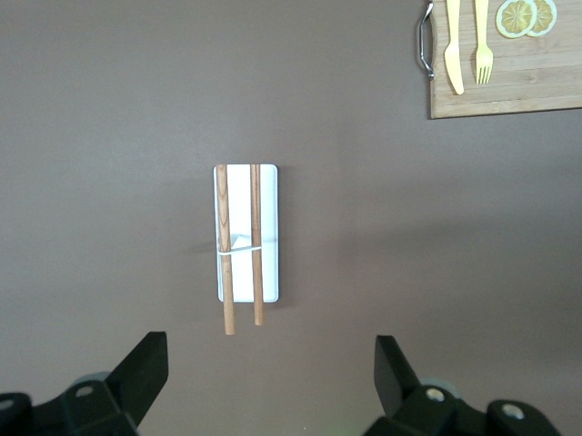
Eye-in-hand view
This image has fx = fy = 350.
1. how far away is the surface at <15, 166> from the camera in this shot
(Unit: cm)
58.7 cm
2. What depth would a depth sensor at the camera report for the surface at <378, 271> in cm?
62.2 cm
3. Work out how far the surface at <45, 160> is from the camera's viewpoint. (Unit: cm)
58.6 cm
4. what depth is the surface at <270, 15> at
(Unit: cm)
55.3 cm
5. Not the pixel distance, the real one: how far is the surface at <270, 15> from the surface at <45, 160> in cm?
44.3 cm
